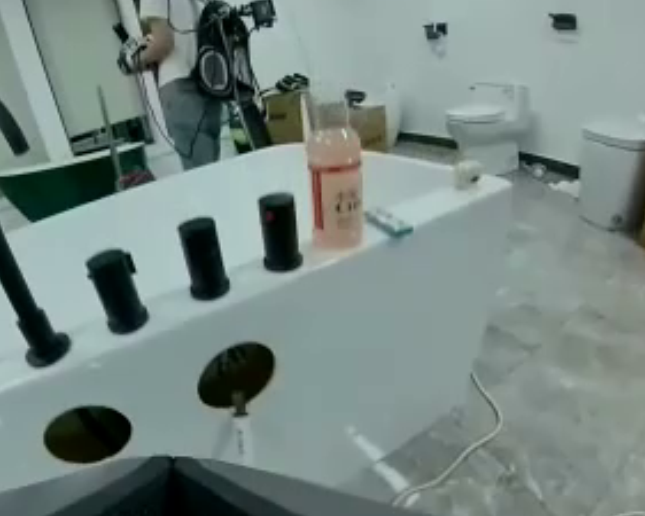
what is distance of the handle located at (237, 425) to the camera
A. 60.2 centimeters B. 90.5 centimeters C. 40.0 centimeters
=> C
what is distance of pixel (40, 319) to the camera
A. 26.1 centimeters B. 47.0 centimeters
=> A
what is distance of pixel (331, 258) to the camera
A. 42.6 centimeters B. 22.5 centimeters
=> A
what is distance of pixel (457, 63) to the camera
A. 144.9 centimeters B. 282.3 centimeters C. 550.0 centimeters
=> B
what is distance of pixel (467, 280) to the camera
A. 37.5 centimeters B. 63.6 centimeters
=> B
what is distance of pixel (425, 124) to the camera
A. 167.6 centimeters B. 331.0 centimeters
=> B
